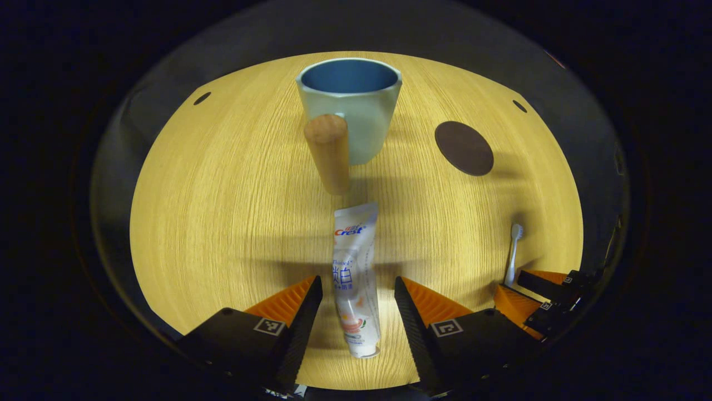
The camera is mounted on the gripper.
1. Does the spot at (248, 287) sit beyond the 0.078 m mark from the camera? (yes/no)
yes
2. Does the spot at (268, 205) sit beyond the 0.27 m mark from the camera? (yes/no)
no
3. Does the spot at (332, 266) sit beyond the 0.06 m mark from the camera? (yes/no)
yes
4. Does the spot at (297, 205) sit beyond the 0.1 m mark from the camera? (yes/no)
yes
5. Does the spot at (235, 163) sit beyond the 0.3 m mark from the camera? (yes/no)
no
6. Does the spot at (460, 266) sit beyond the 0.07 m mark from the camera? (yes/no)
yes
